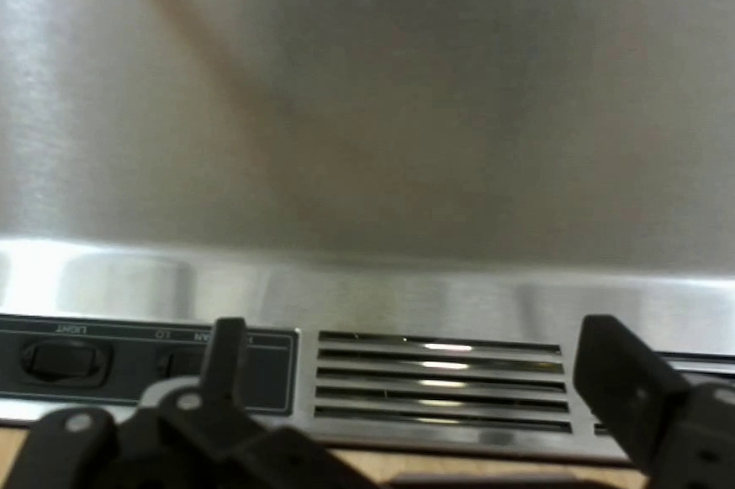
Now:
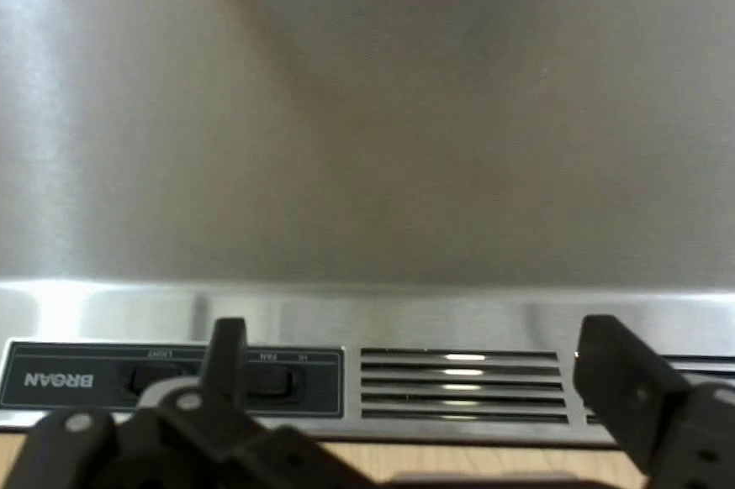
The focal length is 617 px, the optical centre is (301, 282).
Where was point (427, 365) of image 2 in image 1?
[401, 356]
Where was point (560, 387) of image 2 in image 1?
[562, 388]
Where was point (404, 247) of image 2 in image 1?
[378, 208]
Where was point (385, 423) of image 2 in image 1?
[345, 425]
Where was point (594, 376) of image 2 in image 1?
on the gripper
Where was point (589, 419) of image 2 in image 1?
[596, 429]
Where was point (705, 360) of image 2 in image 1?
out of view
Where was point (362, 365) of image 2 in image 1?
[320, 353]
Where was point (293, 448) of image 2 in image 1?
on the gripper
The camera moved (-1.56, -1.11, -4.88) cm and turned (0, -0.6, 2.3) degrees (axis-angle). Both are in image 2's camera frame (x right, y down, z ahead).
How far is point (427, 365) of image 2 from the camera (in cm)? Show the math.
Same point in image 1: (401, 356)
Lens distortion: small
With the camera's turn undone = (401, 356) rotated by (0, 0.6, -2.3) degrees = (411, 352)
Shift in x = 411 - 427 = -16 px
Pixels from centre = 411 - 301 = 110 px
Depth = (focal length * move right - pixels from centre * move ahead) / shift = (617 * (-1.56) - 110 * (-4.88)) / (-16) = (-962.52 - (-536.8)) / (-16) = -425.72 / (-16) = 26.6 cm
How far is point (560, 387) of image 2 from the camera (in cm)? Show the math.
Same point in image 1: (562, 388)
Lens distortion: small
With the camera's turn undone = (562, 388) rotated by (0, 0.6, -2.3) degrees = (574, 378)
Shift in x = 574 - 560 = 14 px
Pixels from centre = 574 - 301 = 273 px
Depth = (focal length * move right - pixels from centre * move ahead) / shift = (617 * (-1.56) - 273 * (-4.88)) / 14 = (-962.52 - (-1332.24)) / 14 = 369.72 / 14 = 26.4 cm
